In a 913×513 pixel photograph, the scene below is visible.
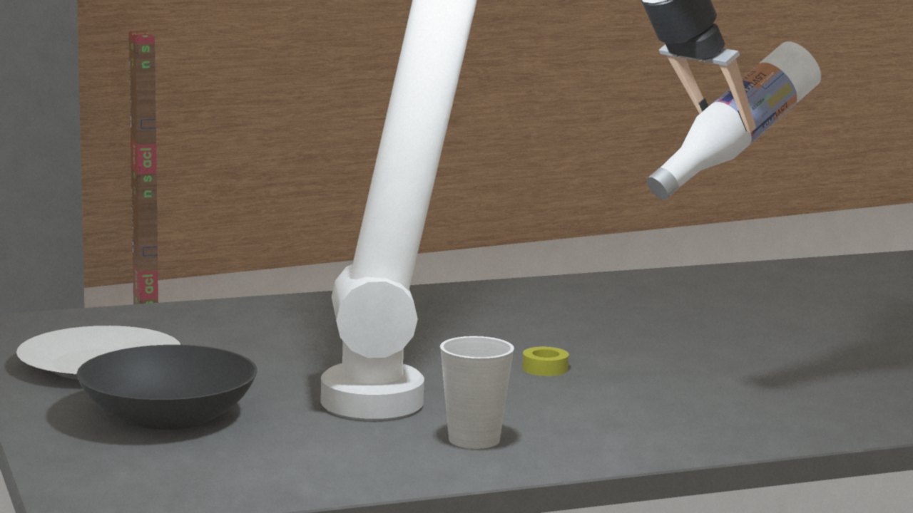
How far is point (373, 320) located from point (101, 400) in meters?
0.29

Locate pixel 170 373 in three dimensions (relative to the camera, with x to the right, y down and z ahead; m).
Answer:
(-0.316, 0.129, 2.092)

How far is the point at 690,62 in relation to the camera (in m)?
6.64

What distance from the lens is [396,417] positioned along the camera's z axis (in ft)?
6.67

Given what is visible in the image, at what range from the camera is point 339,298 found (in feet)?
6.62

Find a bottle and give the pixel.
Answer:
[725,122]

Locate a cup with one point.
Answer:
(476, 389)

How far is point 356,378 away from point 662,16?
503 millimetres

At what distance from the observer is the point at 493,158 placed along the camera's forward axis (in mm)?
6364

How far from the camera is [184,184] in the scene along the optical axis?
5872 mm

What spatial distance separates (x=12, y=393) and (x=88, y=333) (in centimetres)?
19.0

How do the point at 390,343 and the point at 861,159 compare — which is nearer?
the point at 390,343

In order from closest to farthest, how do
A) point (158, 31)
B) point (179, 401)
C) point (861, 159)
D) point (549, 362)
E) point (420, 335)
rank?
1. point (179, 401)
2. point (549, 362)
3. point (420, 335)
4. point (158, 31)
5. point (861, 159)

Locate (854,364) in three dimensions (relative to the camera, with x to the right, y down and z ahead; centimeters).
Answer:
(47.6, 12.9, 226.9)

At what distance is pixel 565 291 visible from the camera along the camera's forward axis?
255.1 cm

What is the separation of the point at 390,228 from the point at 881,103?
537.6 centimetres

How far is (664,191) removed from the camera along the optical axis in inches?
78.67

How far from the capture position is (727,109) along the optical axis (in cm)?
202.1
